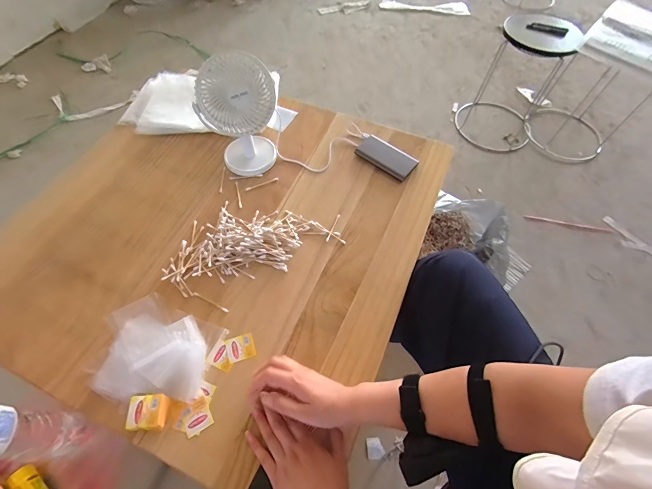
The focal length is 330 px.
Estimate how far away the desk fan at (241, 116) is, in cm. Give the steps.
Edges: (235, 51), (236, 175)
Actual span ≈ 24.6 cm
Apparent span = sqrt((236 - 235)^2 + (175 - 51)^2) = 124 px
Distance = focal length * actual span / apparent span = 330 * 24.6 / 124 = 65.5 cm
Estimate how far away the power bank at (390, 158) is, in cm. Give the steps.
Edges: (361, 141), (411, 172)
Actual span ≈ 13.2 cm
Apparent span = sqrt((411 - 361)^2 + (172 - 141)^2) = 59 px
Distance = focal length * actual span / apparent span = 330 * 13.2 / 59 = 73.8 cm
